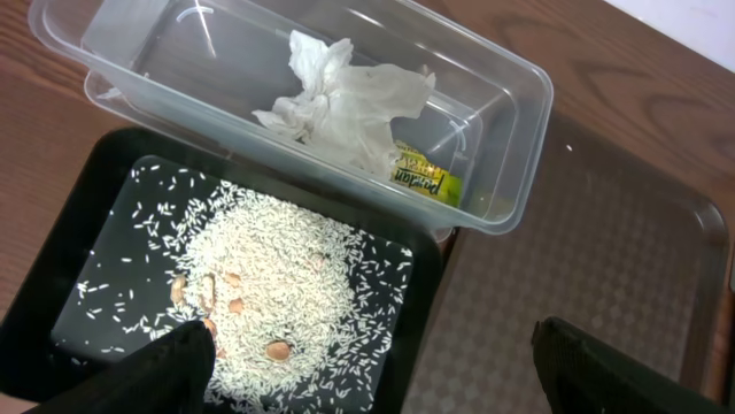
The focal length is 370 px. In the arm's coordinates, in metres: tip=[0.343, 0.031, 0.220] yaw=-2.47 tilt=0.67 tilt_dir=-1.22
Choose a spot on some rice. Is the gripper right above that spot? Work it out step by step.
Rice: pixel (277, 276)
Going straight down, the gripper lands at: (301, 294)
Offset right in the picture ≈ -0.020 m
Offset up in the picture ≈ 0.015 m
Picture right, in the arm's axes = (cos(yaw), sin(yaw)) = (cos(-2.47), sin(-2.47)) = (-0.783, -0.622)
Picture up, in the arm's axes = (-sin(yaw), cos(yaw)) = (0.622, -0.783)
Move = offset right * picture right + offset up * picture up = -0.020 * (-0.783, -0.622) + 0.015 * (0.622, -0.783) = (0.025, 0.001) m
New position = tip + move = (0.343, 0.031) + (0.025, 0.001) = (0.368, 0.032) m
Distance to move = sqrt(0.025^2 + 0.001^2) = 0.025 m
Lined up (within 0.02 m)? 0.025 >= 0.02, so no
